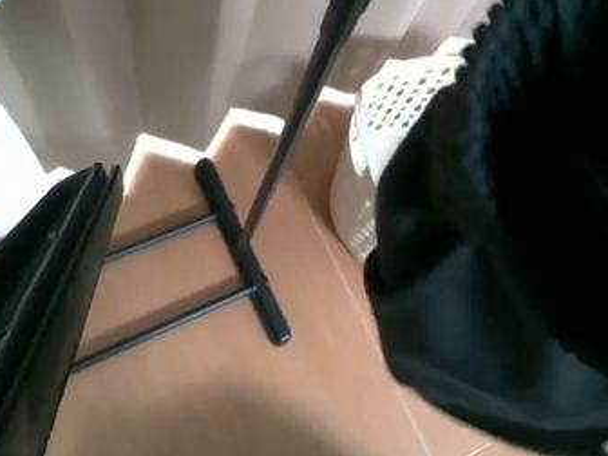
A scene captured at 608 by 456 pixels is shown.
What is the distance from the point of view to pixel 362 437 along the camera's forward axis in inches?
46.34

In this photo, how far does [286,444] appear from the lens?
1.141m

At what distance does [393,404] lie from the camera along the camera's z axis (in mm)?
1211

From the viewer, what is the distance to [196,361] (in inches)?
45.53

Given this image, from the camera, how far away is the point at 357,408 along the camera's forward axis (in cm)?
119.4

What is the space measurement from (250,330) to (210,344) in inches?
3.35

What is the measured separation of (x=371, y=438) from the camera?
1179mm

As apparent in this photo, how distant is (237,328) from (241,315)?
0.027 metres

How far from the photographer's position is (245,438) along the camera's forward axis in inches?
44.34

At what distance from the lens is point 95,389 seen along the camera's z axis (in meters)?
1.093

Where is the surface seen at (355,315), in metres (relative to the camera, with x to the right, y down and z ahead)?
(0.107, 0.184, 1.251)

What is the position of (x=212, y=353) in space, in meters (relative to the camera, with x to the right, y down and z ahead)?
(-0.182, 0.248, 1.167)

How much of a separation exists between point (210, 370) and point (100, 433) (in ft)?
0.748

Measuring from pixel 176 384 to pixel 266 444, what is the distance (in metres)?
0.207

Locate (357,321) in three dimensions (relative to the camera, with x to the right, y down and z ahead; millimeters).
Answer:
(111, 195, 1247)

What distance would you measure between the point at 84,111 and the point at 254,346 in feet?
1.898

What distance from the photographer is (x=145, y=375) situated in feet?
3.682

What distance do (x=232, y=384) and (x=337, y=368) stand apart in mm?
215
